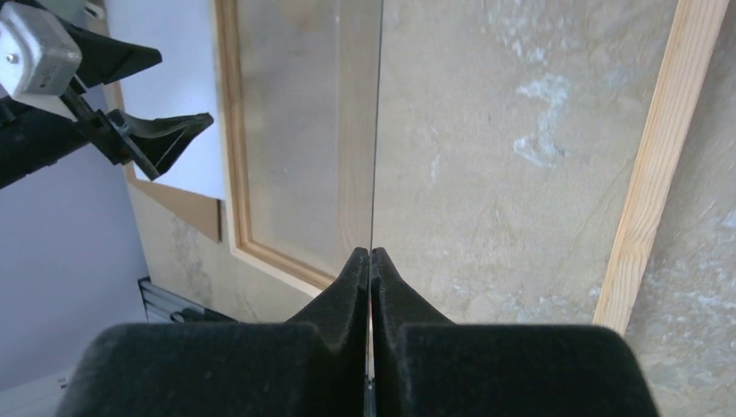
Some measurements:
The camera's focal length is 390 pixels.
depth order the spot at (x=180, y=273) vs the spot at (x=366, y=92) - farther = The spot at (x=180, y=273).
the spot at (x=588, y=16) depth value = 227 mm.
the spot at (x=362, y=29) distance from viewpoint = 328 mm.
